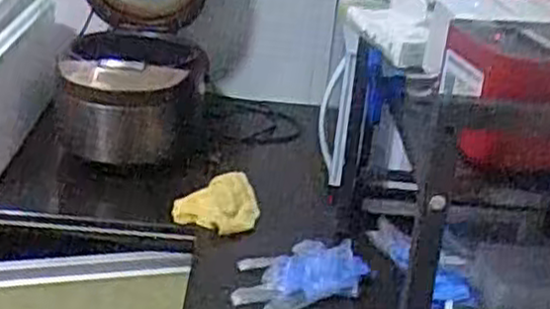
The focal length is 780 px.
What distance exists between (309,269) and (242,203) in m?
0.20

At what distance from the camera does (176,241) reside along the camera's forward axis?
1.19 metres

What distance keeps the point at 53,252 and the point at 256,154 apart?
0.42 meters

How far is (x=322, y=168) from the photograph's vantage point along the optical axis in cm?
130.7

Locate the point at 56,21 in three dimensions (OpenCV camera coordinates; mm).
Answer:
(-454, -277, 1611)

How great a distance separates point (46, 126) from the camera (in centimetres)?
138.9

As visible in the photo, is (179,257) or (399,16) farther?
(179,257)

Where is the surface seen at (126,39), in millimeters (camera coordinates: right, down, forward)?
(-303, -234, 1576)

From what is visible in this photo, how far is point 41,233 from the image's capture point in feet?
3.91

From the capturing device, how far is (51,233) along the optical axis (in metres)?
1.20

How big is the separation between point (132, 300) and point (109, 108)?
317mm

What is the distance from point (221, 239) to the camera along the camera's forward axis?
118.1 cm

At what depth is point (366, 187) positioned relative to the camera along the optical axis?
122.6 cm

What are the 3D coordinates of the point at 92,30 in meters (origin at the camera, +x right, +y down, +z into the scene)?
(-0.384, -0.261, 1.631)

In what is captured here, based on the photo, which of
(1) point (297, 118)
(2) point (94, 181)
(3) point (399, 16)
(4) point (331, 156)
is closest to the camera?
(3) point (399, 16)

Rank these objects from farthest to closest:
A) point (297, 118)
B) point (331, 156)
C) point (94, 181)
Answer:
1. point (297, 118)
2. point (94, 181)
3. point (331, 156)

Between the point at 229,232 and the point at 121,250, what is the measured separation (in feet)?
0.56

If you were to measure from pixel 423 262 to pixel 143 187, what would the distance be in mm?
558

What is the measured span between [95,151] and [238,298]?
480mm

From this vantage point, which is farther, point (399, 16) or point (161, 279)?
point (161, 279)

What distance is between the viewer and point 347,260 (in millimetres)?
1054

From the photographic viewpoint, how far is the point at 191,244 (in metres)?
1.19

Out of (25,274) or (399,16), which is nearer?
(399,16)
